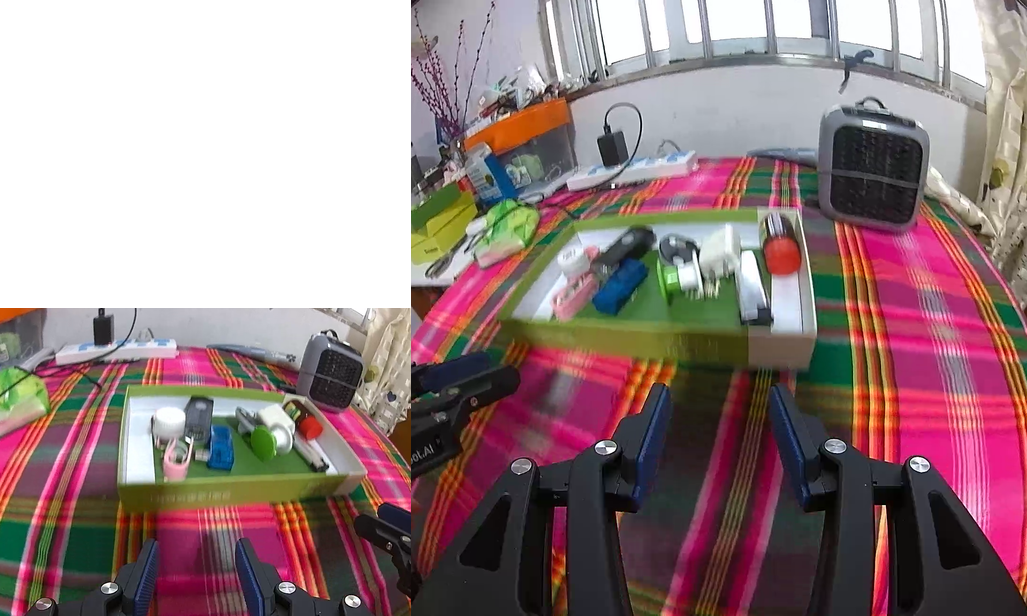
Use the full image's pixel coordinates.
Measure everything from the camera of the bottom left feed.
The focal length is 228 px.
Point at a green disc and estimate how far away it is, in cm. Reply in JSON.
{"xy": [262, 444], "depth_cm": 21.5}
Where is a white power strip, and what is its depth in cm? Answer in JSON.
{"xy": [116, 349], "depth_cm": 36.5}
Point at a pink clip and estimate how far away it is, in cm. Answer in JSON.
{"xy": [176, 462], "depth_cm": 19.2}
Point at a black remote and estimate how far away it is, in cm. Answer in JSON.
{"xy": [199, 416], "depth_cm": 22.2}
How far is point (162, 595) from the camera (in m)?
0.131
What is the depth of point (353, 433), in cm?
31.4
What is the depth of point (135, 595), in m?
0.075
